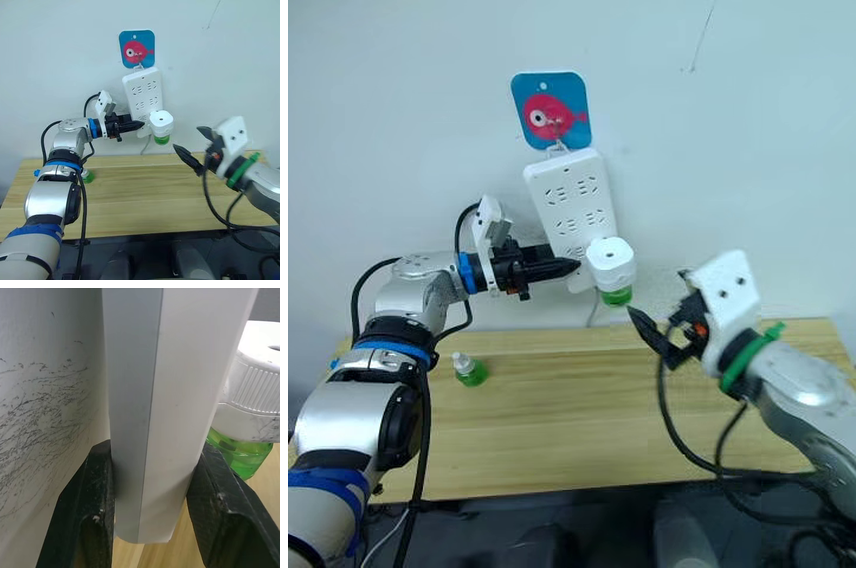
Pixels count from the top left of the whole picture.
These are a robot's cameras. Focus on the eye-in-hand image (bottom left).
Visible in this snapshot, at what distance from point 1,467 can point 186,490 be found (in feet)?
0.205

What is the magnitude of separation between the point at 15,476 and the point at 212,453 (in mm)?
70

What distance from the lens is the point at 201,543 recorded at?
70mm

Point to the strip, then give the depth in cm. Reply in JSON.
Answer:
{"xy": [170, 404], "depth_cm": 6.0}

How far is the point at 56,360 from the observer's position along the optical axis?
7.4 cm

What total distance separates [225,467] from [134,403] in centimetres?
3.4

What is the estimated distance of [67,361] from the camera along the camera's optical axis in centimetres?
7.9

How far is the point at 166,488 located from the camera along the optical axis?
0.078m

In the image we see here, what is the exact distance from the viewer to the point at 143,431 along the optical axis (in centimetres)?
6.4

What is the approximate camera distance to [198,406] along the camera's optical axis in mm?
61

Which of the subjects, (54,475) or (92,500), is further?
(54,475)

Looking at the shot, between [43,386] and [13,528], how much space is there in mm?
59

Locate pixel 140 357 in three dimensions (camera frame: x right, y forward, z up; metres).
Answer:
(0.000, 0.055, 0.017)

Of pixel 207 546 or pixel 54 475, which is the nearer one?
pixel 207 546

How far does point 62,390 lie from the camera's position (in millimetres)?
83

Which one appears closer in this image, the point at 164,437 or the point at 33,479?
the point at 164,437

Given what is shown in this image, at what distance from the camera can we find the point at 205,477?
0.068 m

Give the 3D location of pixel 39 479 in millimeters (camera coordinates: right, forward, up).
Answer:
(-41, 92, -21)
